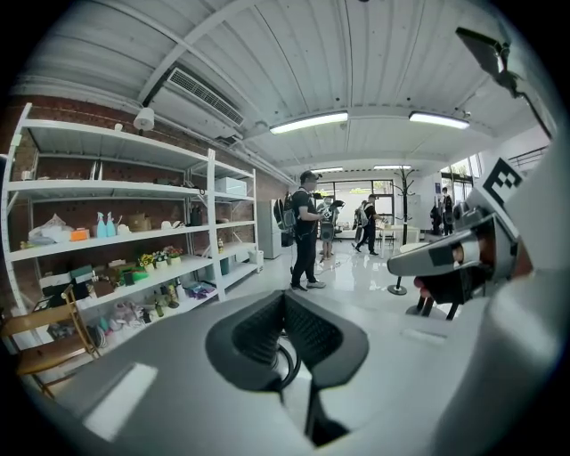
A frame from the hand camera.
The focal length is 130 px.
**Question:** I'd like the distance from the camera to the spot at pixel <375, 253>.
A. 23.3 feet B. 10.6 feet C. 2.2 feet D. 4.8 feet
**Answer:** B. 10.6 feet

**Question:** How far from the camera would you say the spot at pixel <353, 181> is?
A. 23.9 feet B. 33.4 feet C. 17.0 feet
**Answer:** C. 17.0 feet

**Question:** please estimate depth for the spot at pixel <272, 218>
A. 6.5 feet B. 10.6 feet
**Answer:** B. 10.6 feet

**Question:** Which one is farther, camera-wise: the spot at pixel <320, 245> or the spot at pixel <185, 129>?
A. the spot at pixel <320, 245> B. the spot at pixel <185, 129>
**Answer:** A. the spot at pixel <320, 245>

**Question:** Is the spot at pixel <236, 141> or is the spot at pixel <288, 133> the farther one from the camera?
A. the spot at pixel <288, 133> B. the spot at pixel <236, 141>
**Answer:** A. the spot at pixel <288, 133>

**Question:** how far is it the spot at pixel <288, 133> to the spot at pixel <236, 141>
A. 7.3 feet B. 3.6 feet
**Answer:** B. 3.6 feet

